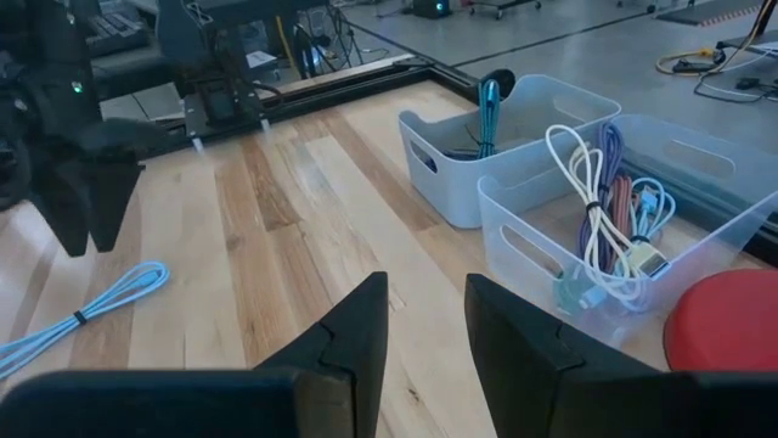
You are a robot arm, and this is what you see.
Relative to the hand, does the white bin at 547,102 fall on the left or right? right
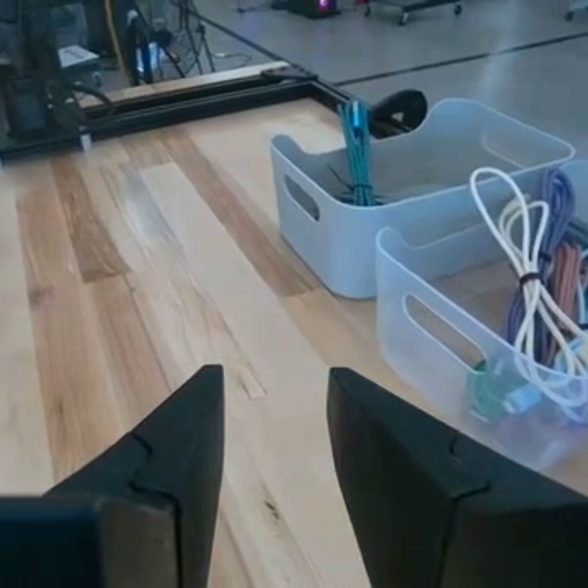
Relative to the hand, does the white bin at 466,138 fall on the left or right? right
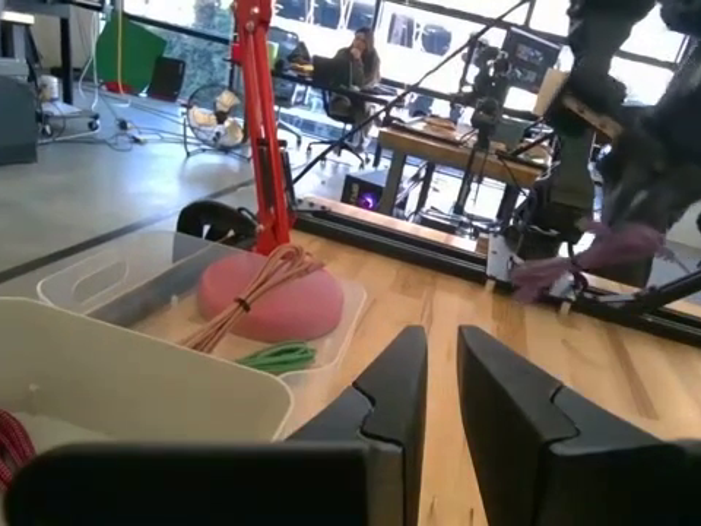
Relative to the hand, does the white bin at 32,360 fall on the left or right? left
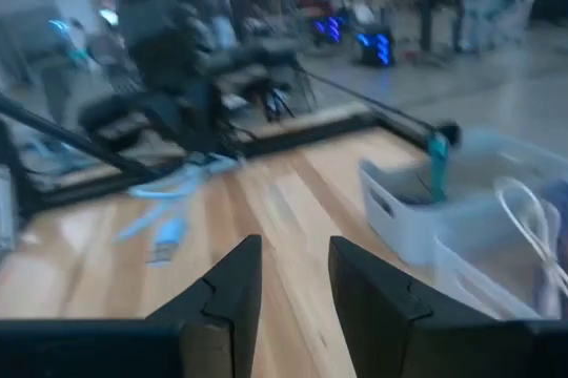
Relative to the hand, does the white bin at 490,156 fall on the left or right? right
